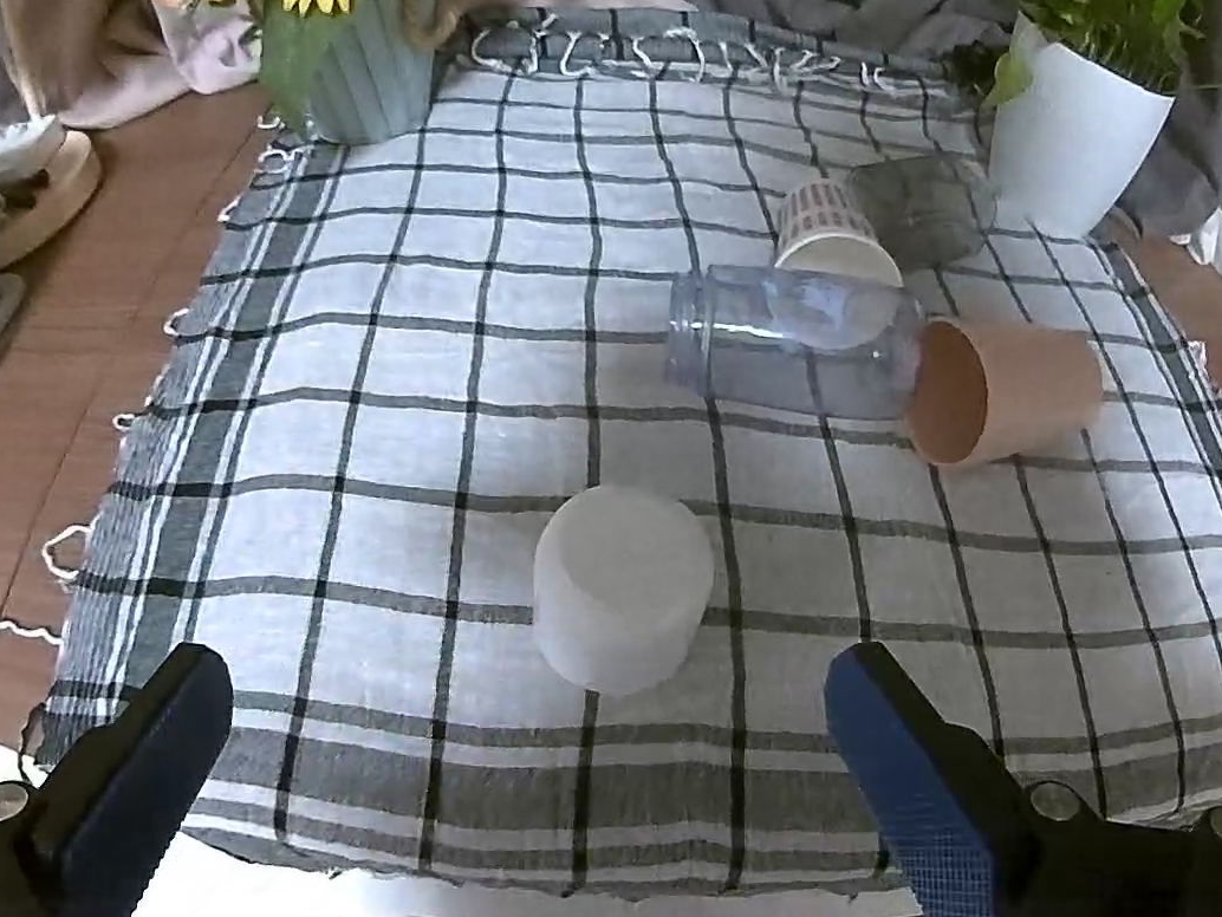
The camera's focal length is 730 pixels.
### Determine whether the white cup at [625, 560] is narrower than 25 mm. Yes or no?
no

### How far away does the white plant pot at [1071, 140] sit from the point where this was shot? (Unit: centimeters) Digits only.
38.5

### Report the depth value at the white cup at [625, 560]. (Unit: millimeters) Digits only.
243

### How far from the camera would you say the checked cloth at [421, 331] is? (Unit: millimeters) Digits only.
390

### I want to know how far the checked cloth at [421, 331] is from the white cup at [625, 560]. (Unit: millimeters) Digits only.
201

